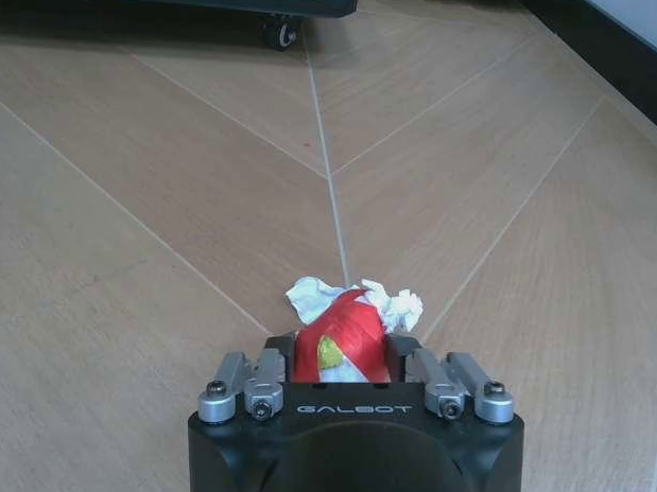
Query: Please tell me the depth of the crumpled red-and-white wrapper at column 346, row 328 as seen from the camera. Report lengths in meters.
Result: 0.194 m
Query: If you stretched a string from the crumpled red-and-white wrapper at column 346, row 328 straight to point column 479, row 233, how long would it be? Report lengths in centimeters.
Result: 19.2 cm
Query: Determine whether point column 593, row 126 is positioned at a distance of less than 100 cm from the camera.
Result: Yes
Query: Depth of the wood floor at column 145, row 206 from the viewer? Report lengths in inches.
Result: 11.8 in
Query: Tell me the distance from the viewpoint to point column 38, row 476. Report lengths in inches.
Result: 7.2 in
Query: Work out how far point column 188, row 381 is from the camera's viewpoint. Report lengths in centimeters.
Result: 22.2 cm
